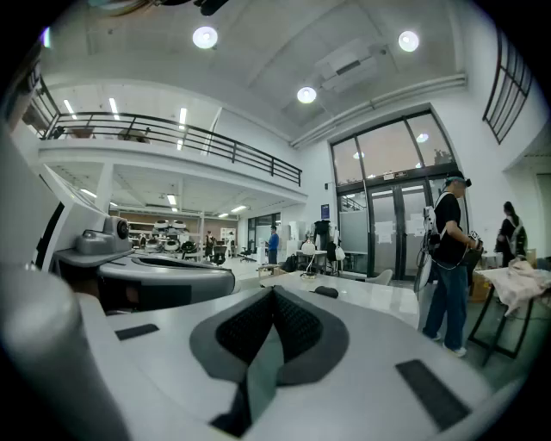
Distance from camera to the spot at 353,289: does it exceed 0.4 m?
Yes

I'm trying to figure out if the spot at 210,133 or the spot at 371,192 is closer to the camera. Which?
spot at 210,133

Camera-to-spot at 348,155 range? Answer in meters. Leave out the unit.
3.54

